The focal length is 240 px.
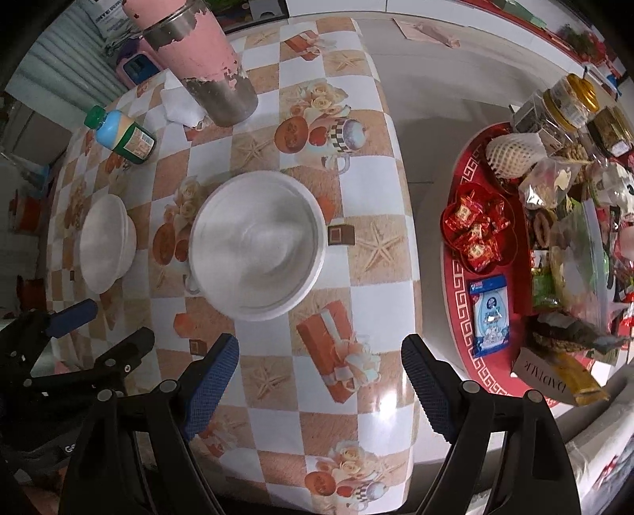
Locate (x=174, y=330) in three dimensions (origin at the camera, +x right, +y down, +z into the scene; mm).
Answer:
(-172, 72, 249)

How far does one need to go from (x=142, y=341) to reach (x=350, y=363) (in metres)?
0.178

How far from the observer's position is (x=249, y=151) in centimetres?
25.1

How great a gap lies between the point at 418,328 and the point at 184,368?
10.57 inches

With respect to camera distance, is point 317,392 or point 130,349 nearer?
point 130,349

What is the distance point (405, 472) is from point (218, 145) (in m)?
0.464

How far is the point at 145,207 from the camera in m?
0.264

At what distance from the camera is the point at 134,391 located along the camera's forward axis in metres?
0.254

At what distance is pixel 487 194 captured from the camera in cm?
36.0

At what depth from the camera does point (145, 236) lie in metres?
0.261

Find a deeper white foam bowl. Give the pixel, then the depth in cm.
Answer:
(258, 246), 24.1 cm

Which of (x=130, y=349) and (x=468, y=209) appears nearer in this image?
(x=130, y=349)

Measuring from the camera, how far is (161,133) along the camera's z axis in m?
0.270

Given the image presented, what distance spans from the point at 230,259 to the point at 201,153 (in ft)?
0.492

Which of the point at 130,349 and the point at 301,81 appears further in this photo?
the point at 301,81

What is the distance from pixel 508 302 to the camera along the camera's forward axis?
37.8 cm

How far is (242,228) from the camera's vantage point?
0.797 ft

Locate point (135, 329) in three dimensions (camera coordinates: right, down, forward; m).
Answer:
(-0.251, 0.079, 0.257)
